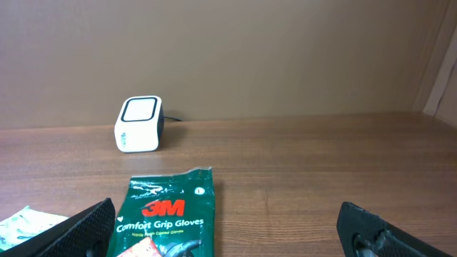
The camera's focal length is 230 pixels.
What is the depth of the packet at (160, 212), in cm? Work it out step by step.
Actual span ≈ 13.1 cm
Endpoints: (119, 212), (213, 212)
Apparent span = 213 − 119 = 94 px
Depth = focal length × actual span / apparent span = 230 × 13.1 / 94 = 32.1 cm
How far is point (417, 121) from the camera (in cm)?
57.8
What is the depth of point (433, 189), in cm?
35.8
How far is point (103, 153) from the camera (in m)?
0.500
